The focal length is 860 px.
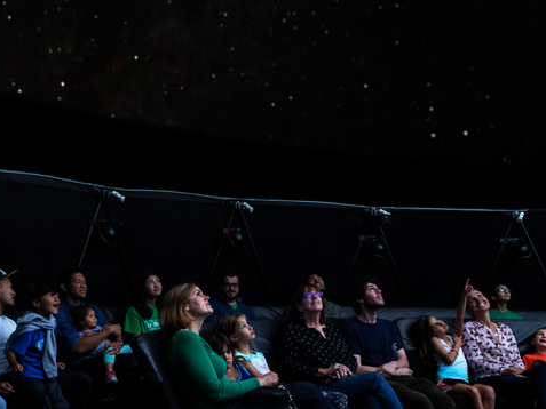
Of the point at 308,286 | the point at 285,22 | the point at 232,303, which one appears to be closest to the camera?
the point at 308,286

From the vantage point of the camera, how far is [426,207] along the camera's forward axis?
8838 millimetres

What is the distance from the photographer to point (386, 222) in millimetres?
8336

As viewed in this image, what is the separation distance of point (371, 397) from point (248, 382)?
41.0 inches

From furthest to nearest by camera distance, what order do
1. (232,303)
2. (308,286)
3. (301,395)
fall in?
1. (232,303)
2. (308,286)
3. (301,395)

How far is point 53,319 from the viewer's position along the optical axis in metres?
5.13

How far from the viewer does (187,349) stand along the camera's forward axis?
412 centimetres

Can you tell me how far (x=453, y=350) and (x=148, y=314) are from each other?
7.19 feet

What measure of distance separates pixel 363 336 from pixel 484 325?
111 centimetres

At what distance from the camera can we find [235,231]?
7.80m

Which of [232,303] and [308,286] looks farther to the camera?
[232,303]

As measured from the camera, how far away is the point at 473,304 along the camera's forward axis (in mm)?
6329

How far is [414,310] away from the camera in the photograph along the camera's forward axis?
25.8 feet

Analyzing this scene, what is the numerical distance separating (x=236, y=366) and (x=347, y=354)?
0.98 meters

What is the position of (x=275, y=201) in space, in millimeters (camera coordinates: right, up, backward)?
(20, 27, -8185)

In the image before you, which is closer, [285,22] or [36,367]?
[36,367]

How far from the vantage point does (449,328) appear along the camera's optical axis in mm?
6454

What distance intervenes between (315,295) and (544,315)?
355cm

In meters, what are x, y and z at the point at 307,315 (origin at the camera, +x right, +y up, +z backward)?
(0.21, -0.69, -5.33)

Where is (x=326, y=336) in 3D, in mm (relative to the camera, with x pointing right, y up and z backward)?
(329, -813, -5314)

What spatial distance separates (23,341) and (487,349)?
3.20m

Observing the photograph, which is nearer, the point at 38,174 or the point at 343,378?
the point at 343,378

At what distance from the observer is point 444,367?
19.3 feet
